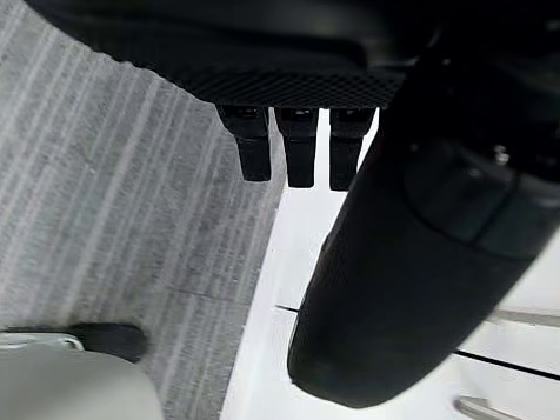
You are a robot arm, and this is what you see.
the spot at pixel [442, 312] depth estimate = 50 millimetres
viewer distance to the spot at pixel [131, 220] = 639 millimetres
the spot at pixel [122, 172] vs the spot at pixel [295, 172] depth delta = 472 millimetres
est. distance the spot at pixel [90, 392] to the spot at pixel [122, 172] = 483 millimetres
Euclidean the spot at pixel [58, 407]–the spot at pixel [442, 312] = 224 millimetres
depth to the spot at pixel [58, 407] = 201 millimetres
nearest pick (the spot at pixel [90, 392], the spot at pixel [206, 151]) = the spot at pixel [90, 392]
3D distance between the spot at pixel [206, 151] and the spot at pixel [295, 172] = 559 millimetres
